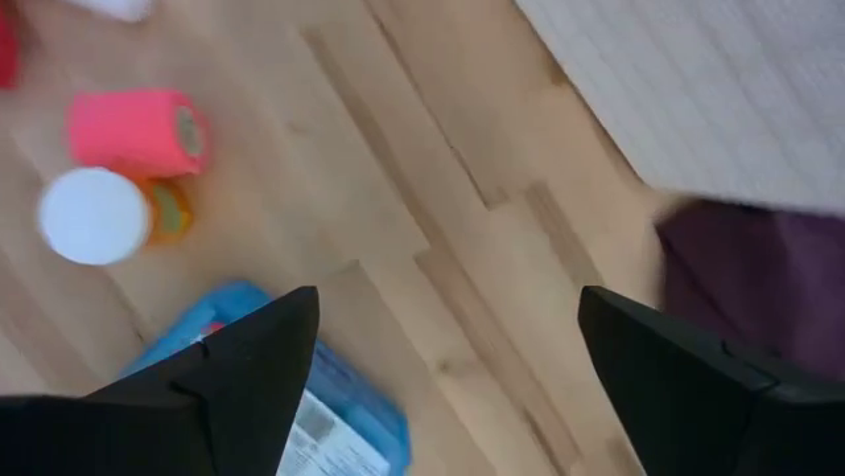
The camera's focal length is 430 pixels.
Say whether the white cap at (x=95, y=209) is less than 5 in from the pincer tips. No.
pointing at the blue first-aid box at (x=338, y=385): required horizontal and vertical move Left 2.3 in; down 4.2 in.
What distance is the blue first-aid box from the camera at? 9.6 in.
